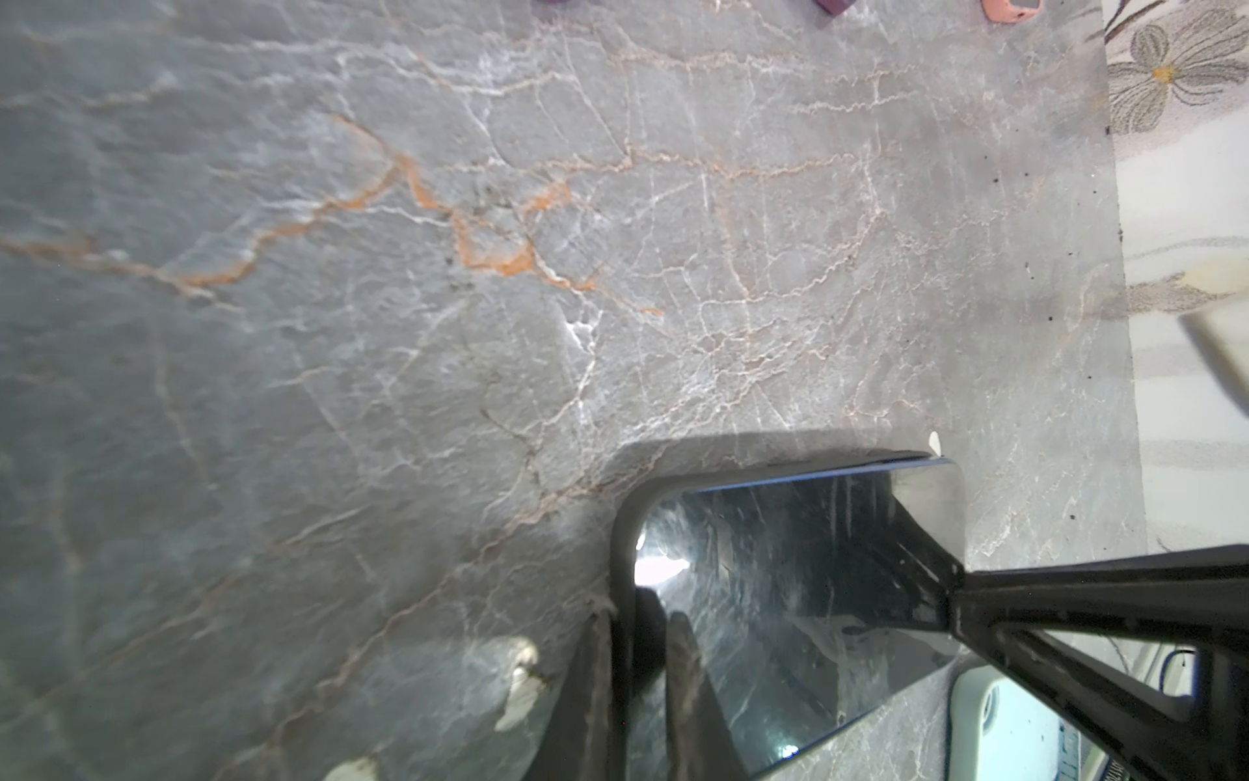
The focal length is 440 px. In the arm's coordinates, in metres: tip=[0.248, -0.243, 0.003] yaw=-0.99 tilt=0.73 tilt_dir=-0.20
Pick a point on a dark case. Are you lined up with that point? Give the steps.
Dark case: pixel (620, 541)
Where the gripper would land, going straight down: (635, 637)
Gap right in the picture ≈ -0.001 m
Gap up in the picture ≈ 0.019 m
Picture right, in the arm's axes = (cos(yaw), sin(yaw)) = (cos(-0.99), sin(-0.99)) = (0.549, -0.836)
Picture up, in the arm's axes = (-sin(yaw), cos(yaw)) = (0.836, 0.549)
Move = gap right * picture right + gap up * picture up = -0.001 * (0.549, -0.836) + 0.019 * (0.836, 0.549) = (0.015, 0.011) m
New position = tip + move = (0.248, -0.243) + (0.015, 0.011) = (0.263, -0.232) m
Distance to move = sqrt(0.015^2 + 0.011^2) = 0.019 m
Lined up (within 0.02 m)? 0.019 < 0.02, so yes
